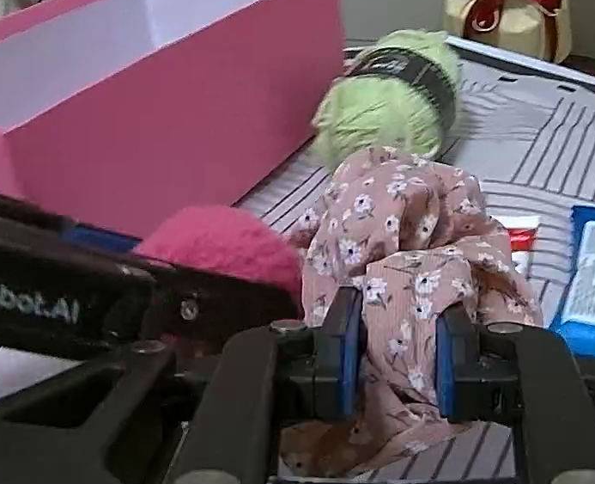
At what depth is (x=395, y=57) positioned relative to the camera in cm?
38.3

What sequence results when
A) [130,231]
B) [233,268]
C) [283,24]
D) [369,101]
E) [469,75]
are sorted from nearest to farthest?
[233,268], [130,231], [369,101], [283,24], [469,75]

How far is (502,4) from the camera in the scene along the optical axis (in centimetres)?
81.3

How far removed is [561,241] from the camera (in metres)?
0.319

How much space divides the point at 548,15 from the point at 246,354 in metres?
0.849

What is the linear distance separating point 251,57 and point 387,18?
838 millimetres

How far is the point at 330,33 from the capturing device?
0.436m

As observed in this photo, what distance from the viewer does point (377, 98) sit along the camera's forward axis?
0.354 meters

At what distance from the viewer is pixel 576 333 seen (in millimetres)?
230

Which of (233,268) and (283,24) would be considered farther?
(283,24)

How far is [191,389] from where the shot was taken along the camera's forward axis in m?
0.090

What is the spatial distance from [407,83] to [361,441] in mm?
274

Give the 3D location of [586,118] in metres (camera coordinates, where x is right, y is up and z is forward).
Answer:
(0.226, 0.094, 0.459)

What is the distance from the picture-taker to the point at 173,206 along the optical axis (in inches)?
13.29

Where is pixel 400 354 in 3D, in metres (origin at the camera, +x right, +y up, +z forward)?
(0.020, -0.022, 0.124)

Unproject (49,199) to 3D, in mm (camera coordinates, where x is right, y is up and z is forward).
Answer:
(-109, 16, 264)

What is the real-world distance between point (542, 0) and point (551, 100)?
40.4 centimetres

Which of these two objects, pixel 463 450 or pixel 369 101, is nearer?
pixel 463 450

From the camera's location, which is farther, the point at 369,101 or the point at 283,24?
the point at 283,24

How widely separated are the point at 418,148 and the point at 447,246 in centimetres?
22.0

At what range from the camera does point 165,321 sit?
0.449 ft

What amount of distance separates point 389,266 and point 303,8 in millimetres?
305

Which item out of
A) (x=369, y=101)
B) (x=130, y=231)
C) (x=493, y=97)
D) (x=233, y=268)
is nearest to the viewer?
(x=233, y=268)
